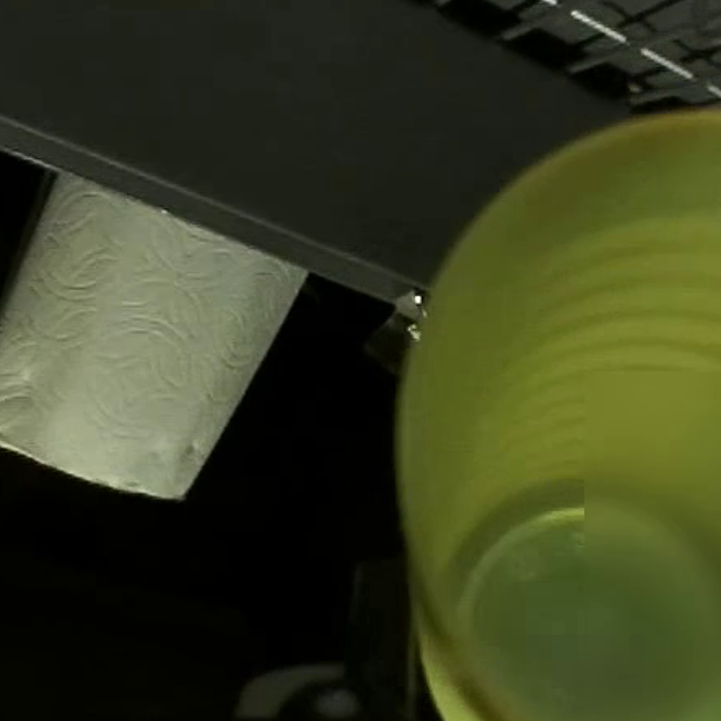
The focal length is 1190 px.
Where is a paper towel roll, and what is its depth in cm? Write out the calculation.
Pixel: (129, 345)
Edge pixels: (6, 297), (243, 395)
Span in the image = √((243 − 6)² + (395 − 297)²) = 256 px
Actual span ≈ 13.1 cm
Distance from the camera = focal length × actual span ÷ span in the image = 1190 × 13.1 ÷ 256 = 60.9 cm
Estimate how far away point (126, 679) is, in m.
1.11
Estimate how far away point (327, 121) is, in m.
0.45
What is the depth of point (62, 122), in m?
0.41
